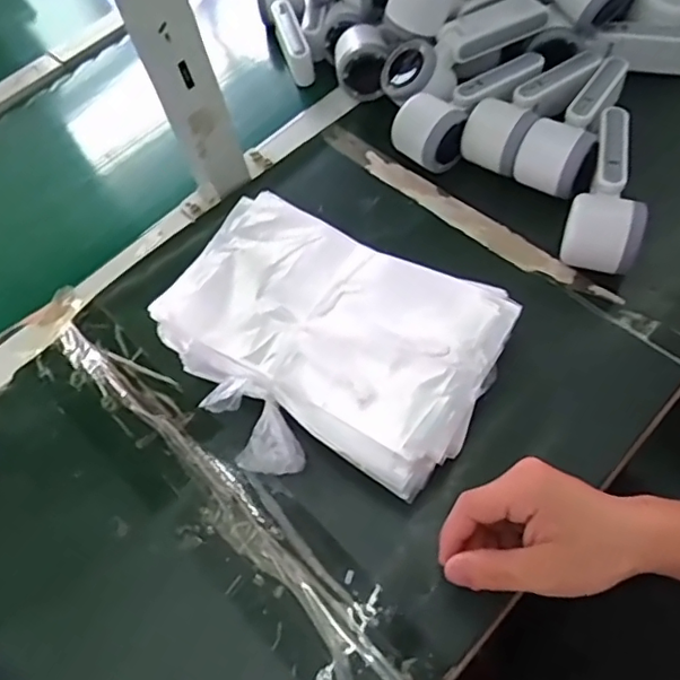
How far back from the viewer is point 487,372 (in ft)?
1.478

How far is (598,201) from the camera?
499 mm

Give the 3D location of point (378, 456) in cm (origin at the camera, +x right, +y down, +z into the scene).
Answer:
(2.6, 7.7, 41.9)

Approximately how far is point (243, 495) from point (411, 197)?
314 millimetres

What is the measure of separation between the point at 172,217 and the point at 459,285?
0.956 ft

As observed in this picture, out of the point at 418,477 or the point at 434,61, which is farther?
the point at 434,61

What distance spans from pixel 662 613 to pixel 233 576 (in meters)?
0.339

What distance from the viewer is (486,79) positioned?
585mm

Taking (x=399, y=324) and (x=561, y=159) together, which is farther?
(x=561, y=159)

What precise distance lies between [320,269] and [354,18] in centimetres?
32.8

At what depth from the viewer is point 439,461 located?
0.418 metres

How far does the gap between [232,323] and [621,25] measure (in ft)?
1.566

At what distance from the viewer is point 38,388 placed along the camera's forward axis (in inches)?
20.71

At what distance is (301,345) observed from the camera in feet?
1.459

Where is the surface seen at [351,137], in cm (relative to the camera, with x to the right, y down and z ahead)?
(1.2, -20.6, 63.4)

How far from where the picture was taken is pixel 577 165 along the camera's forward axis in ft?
1.777

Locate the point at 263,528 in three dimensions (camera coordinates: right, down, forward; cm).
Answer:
(-5.4, 13.2, 44.6)

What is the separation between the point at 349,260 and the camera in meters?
0.490

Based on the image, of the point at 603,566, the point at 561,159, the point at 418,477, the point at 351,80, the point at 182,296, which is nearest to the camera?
the point at 603,566

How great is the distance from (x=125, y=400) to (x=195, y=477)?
91 mm

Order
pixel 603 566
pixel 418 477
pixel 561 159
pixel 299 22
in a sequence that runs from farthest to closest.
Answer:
pixel 299 22 → pixel 561 159 → pixel 418 477 → pixel 603 566

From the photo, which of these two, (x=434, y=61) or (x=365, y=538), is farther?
(x=434, y=61)

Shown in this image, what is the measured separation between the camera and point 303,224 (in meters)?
0.504
